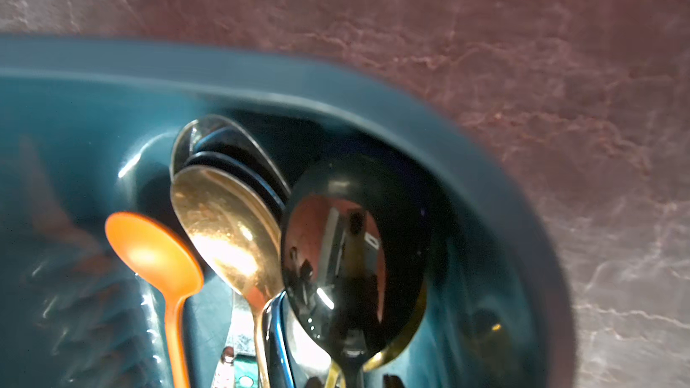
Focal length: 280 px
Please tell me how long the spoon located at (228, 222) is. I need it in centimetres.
4.9 centimeters

